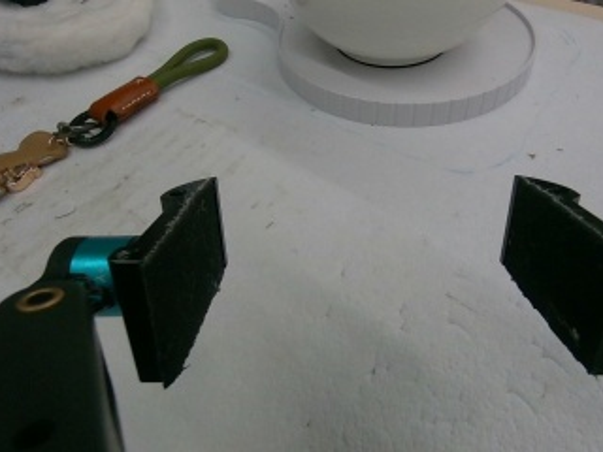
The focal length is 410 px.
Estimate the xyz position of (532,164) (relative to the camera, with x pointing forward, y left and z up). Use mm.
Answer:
(196, -116, 31)

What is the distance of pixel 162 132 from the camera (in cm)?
24.1

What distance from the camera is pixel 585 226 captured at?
0.08m

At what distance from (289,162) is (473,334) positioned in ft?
0.40

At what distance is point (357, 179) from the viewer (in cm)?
20.2

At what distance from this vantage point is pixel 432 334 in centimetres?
14.8

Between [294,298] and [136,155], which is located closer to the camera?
[294,298]

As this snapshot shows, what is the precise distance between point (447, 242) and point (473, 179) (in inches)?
1.64

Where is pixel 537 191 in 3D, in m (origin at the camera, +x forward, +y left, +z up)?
(0.094, -0.057, 0.008)

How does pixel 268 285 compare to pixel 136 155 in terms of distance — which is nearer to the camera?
pixel 268 285

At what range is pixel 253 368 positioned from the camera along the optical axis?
5.83 inches

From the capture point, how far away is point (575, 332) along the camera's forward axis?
8.2 centimetres

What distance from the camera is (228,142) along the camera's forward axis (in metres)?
0.23

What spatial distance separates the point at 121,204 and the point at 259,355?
0.356 feet

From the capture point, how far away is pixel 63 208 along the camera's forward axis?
210 mm

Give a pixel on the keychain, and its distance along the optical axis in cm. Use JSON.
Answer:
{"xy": [93, 117], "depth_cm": 24.3}

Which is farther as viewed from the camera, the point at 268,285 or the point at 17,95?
the point at 17,95

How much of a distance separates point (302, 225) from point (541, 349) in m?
0.11
